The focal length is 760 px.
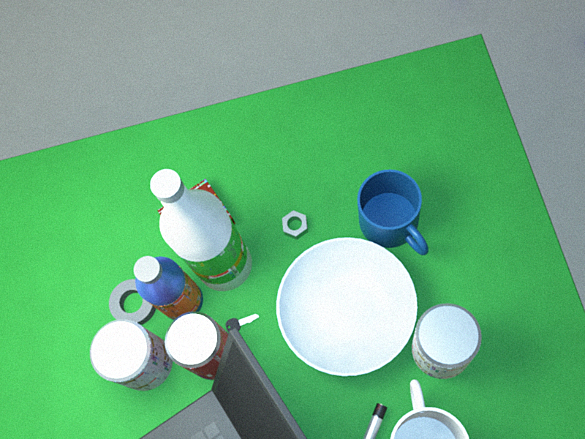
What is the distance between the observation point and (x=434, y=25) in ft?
6.834

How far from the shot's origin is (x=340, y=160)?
3.471ft

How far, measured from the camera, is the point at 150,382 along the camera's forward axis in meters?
0.942

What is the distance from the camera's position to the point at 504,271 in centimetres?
98.3

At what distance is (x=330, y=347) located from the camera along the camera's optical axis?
0.968 meters

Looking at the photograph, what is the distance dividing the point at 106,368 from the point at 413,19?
59.74 inches

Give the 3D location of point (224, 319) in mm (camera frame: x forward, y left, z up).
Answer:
(1003, 91, -133)

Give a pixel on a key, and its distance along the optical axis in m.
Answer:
(239,323), 0.996 m

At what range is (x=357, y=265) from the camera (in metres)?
0.994

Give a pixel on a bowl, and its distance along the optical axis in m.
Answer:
[346,306], 0.986 m

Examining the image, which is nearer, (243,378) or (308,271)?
(243,378)

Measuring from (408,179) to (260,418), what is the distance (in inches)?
13.74

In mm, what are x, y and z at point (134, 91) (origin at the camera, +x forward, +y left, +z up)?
(2121, 444, 360)

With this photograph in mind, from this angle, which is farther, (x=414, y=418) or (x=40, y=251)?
(x=40, y=251)

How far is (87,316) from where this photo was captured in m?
1.025

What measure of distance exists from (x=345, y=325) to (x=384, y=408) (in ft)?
0.378

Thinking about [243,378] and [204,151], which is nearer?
[243,378]

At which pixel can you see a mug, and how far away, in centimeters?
[427, 421], 93.0 centimeters

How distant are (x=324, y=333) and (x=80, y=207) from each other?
394 mm

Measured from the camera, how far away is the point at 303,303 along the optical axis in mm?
988
